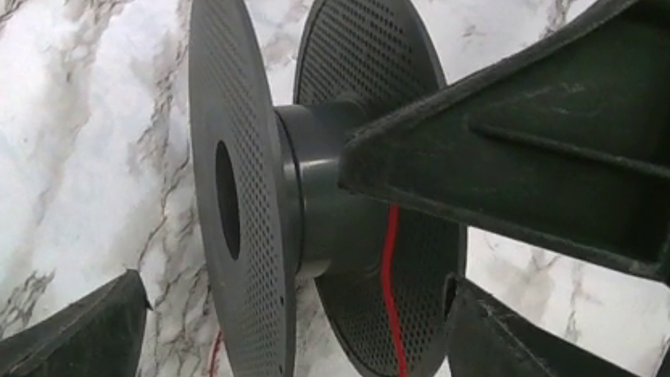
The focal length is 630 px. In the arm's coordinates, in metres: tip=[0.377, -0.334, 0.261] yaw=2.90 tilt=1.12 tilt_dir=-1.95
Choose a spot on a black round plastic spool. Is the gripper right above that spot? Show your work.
Black round plastic spool: at (277, 216)
Where the gripper would land: (201, 335)
Offset right in the picture ~ 0.004 m
Offset up in the picture ~ 0.028 m
Picture right, in the arm's axes = (cos(yaw), sin(yaw)) = (cos(2.90), sin(2.90)) = (-0.971, 0.239)
Picture up, in the arm's axes = (-sin(yaw), cos(yaw)) = (-0.239, -0.971)
Move = offset right * picture right + offset up * picture up = 0.004 * (-0.971, 0.239) + 0.028 * (-0.239, -0.971) = (-0.011, -0.026) m
Goal = tip + move = (0.377, -0.334) + (-0.011, -0.026) = (0.366, -0.360) m
Distance to move = sqrt((-0.011)**2 + (-0.026)**2) = 0.028 m
Lined up (within 0.02 m)? 0.028 >= 0.02, so no
